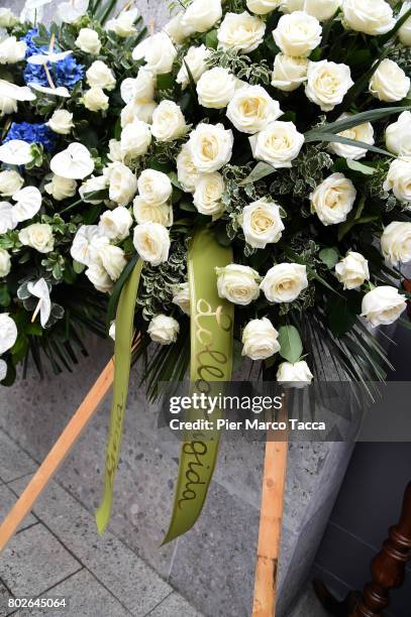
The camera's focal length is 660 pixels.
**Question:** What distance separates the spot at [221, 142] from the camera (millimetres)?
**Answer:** 952 mm

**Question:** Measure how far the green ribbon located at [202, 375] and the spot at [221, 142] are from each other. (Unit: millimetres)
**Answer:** 342 mm

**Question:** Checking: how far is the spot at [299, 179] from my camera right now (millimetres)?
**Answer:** 971 mm

